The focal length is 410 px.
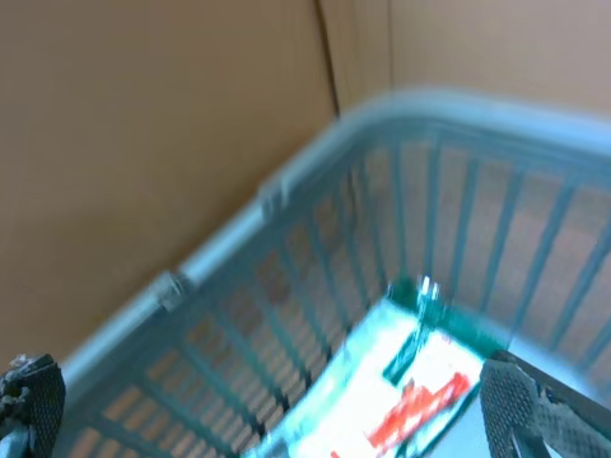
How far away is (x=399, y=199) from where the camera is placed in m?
0.421

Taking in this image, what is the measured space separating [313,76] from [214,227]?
0.665ft

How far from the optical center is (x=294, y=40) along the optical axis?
43.1 centimetres

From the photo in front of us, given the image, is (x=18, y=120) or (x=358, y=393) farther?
(x=358, y=393)

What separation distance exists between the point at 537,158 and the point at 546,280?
0.125 m

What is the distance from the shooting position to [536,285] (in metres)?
0.391

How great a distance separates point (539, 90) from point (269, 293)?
317 mm

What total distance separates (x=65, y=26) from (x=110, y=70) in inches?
1.64

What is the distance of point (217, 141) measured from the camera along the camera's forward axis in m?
0.407

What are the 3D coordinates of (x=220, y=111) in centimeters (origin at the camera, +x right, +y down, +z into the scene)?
(-8.3, -11.5, 39.7)

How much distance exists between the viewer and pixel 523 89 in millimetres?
415

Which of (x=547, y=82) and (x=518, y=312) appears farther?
(x=518, y=312)

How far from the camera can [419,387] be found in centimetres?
41.8

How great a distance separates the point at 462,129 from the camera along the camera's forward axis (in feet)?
1.114

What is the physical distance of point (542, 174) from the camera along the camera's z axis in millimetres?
320

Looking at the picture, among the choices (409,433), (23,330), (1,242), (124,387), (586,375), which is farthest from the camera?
(586,375)

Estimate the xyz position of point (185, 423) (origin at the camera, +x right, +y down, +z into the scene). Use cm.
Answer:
(-9.9, 16.0, 33.2)

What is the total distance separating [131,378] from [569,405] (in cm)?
27.1

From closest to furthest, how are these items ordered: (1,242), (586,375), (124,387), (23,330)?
(124,387)
(1,242)
(23,330)
(586,375)

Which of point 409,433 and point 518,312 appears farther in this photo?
point 518,312

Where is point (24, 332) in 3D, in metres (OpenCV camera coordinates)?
(-0.241, 0.089, 0.335)

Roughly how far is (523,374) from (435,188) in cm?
33.7

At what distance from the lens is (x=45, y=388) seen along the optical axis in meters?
0.078
